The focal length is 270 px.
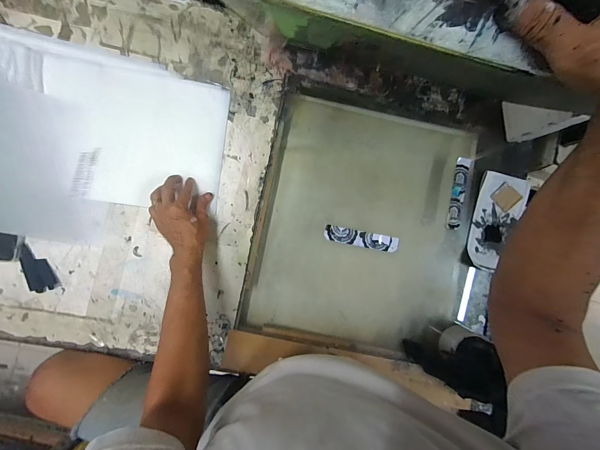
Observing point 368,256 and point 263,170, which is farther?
point 368,256

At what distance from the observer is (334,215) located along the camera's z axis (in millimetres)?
594

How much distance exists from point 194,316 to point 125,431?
0.550 ft

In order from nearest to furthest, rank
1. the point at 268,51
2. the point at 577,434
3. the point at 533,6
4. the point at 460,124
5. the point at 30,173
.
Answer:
the point at 533,6
the point at 577,434
the point at 30,173
the point at 268,51
the point at 460,124

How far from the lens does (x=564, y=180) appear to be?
22.9cm

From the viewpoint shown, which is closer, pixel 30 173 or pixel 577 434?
pixel 577 434

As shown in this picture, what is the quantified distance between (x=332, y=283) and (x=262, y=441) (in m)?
0.374

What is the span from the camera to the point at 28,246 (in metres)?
0.485

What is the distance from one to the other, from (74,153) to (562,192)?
0.693 metres

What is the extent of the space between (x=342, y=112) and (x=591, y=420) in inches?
21.97

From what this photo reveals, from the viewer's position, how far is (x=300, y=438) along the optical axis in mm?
235

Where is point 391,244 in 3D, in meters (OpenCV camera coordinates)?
(0.192, 0.042, 0.561)

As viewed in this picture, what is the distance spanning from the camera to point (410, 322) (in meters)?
0.580

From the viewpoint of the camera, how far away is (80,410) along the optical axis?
434 millimetres

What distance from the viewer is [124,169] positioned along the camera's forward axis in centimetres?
50.5

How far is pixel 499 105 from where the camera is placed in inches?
22.66

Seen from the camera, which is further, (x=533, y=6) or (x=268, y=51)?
(x=268, y=51)

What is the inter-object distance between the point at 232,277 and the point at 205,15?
0.524 meters

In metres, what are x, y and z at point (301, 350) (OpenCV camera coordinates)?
(0.003, 0.252, 0.536)

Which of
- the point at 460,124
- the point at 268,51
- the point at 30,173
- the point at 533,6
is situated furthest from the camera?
the point at 460,124

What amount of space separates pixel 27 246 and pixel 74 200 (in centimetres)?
11.5

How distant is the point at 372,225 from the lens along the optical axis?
23.96 inches

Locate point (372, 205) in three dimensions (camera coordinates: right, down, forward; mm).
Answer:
(166, -44, 611)
